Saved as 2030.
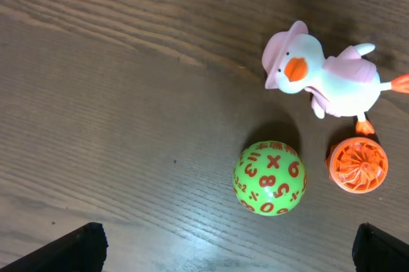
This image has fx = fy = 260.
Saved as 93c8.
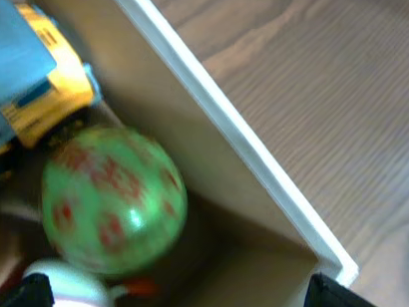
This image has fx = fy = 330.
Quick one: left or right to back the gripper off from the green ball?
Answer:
Right
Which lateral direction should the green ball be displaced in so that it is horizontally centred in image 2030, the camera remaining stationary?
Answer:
Left
